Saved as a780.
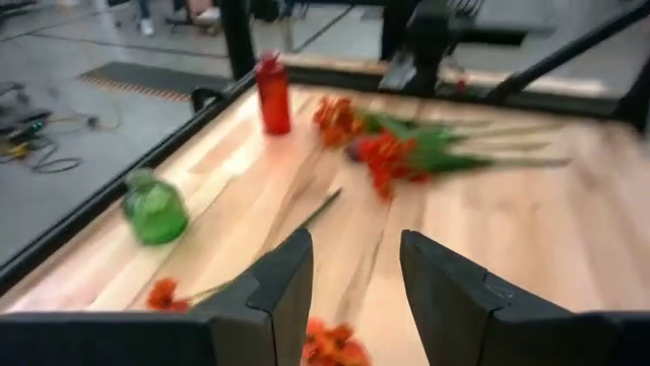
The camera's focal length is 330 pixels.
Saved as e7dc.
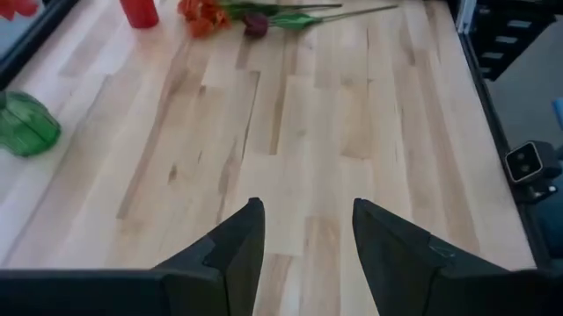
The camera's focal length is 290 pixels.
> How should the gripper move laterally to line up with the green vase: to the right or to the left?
left
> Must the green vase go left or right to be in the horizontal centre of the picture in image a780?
right
